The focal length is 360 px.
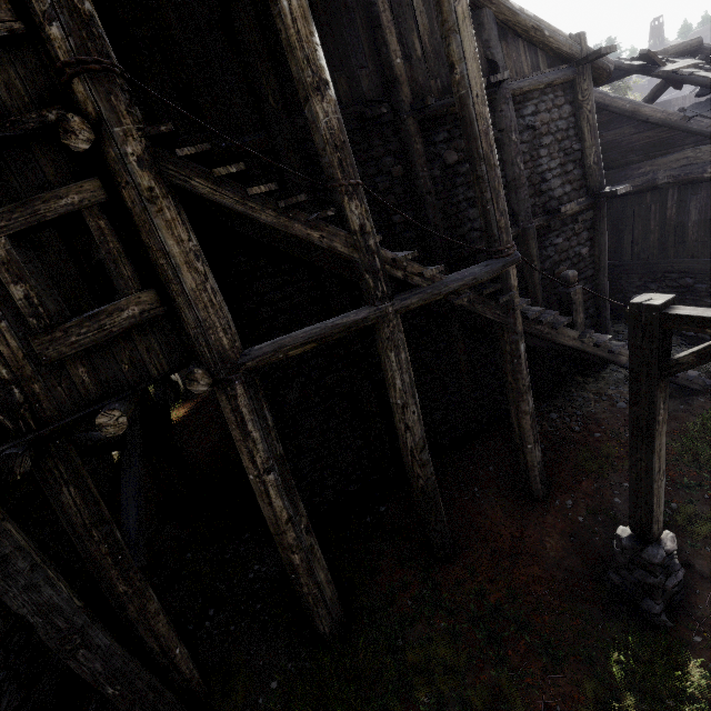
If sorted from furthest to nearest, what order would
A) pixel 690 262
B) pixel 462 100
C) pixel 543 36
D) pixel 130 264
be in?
pixel 690 262 → pixel 543 36 → pixel 462 100 → pixel 130 264

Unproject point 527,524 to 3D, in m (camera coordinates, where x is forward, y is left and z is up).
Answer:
(7.07, -3.41, -3.37)

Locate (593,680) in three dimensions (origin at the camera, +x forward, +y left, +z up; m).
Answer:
(4.62, -3.10, -4.23)

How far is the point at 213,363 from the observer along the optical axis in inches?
174

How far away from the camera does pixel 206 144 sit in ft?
12.8

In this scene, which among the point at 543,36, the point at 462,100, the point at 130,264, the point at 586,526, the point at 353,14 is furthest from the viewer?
the point at 543,36

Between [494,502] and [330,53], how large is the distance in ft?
30.2

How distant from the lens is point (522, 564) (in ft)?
21.0

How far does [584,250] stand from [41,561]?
12017 mm

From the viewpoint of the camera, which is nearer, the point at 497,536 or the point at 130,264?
the point at 130,264

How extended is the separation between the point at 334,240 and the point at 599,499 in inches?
286

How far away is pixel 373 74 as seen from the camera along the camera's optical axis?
6543 mm

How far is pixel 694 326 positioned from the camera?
11.5 ft

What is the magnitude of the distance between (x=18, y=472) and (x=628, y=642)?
802 cm

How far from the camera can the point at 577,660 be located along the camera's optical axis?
16.4ft

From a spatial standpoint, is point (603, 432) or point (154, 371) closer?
point (154, 371)

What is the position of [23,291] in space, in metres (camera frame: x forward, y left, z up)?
(3.73, 3.48, 0.67)

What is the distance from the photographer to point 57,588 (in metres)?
4.10

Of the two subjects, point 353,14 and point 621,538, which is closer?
point 621,538

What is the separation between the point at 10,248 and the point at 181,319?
170 centimetres

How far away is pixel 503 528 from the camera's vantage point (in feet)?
23.3

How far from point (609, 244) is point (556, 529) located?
10.1 meters

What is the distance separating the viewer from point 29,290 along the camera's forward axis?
12.3 ft
